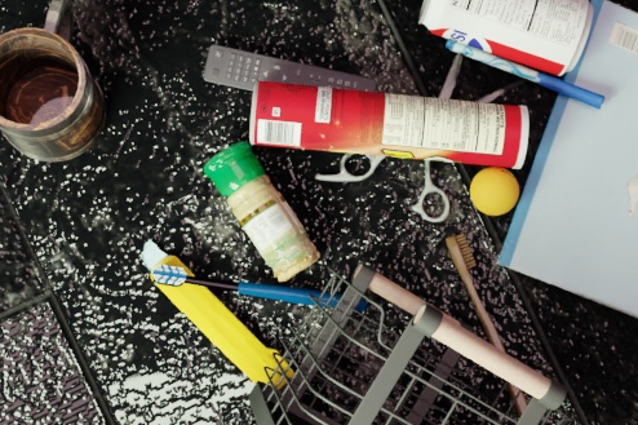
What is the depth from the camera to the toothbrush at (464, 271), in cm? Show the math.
Edge pixels: (451, 234), (526, 406)
Physical size parallel to the image plane: about 15.3 cm
Size in pixels = sqrt((526 - 451)^2 + (406 - 234)^2) = 188 px
Focal length: about 1190 px
Depth = focal length * physical size / size in pixels = 1190 * 15.3 / 188 = 96.8 cm
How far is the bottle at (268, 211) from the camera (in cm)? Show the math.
Edge pixels: (222, 150), (302, 271)
Physical size parallel to the image plane: about 11.4 cm
Size in pixels = sqrt((302 - 222)^2 + (271 - 150)^2) = 145 px
Depth = focal length * physical size / size in pixels = 1190 * 11.4 / 145 = 93.6 cm
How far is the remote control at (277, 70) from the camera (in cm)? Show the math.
Edge pixels: (206, 54), (376, 90)
Physical size parallel to the image plane: about 14.1 cm
Size in pixels = sqrt((376 - 206)^2 + (90 - 54)^2) = 174 px
Depth = focal length * physical size / size in pixels = 1190 * 14.1 / 174 = 96.4 cm
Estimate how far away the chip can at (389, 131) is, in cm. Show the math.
Edge pixels: (250, 110), (529, 136)
Physical size parallel to the image plane: about 22.2 cm
Size in pixels = sqrt((529 - 250)^2 + (136 - 110)^2) = 280 px
Depth = focal length * physical size / size in pixels = 1190 * 22.2 / 280 = 94.3 cm
